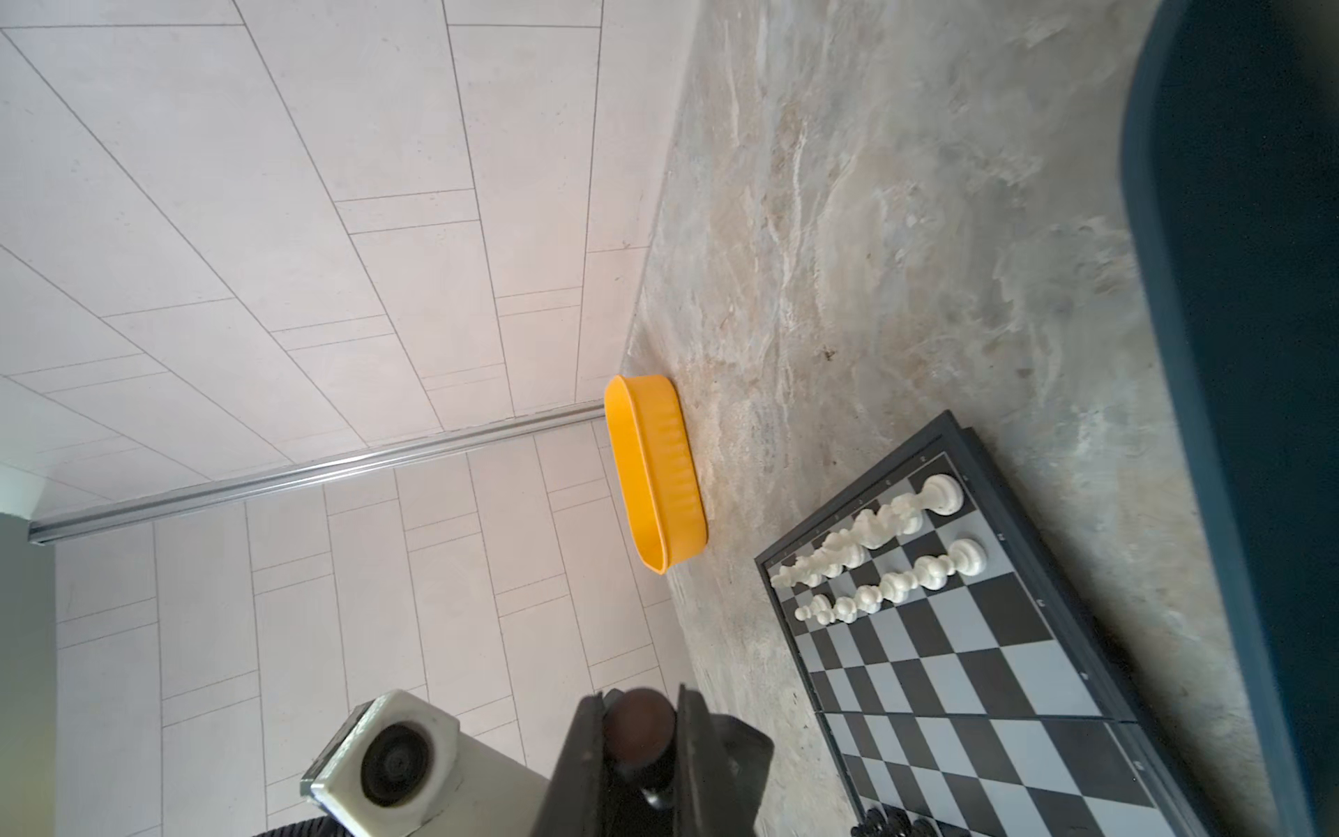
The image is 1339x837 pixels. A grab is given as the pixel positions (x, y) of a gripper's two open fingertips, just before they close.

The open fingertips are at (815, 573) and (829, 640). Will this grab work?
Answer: Yes

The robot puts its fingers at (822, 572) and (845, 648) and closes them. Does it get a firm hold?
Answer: Yes

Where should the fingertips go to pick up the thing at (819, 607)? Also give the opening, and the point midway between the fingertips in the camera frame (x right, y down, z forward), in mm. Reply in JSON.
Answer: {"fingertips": [[824, 587], [839, 635]], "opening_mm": 32, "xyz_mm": [130, 105, 327]}

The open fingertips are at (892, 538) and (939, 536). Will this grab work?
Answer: No

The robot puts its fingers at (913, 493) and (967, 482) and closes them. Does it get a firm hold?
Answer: Yes

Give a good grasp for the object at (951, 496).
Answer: [[909, 493], [974, 487]]

